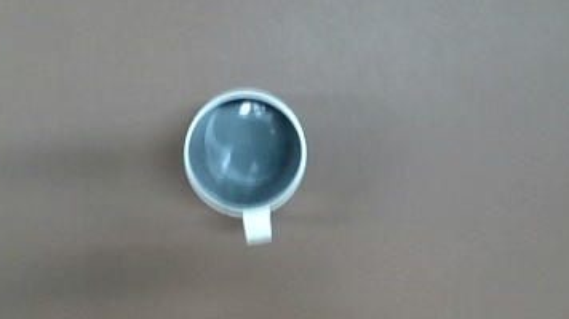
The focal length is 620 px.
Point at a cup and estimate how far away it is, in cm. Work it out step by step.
Position in the image: (246, 150)
Edges: (216, 209), (274, 97)
Size in pixels = √((274 − 216)² + (209 − 97)²) = 126 px
Physical size ≈ 9.2 cm
Depth = focal length × physical size / size in pixels = 620 × 9.2 / 126 = 45.3 cm
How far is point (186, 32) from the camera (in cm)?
49.6
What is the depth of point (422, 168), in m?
0.511
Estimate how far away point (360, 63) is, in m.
0.498
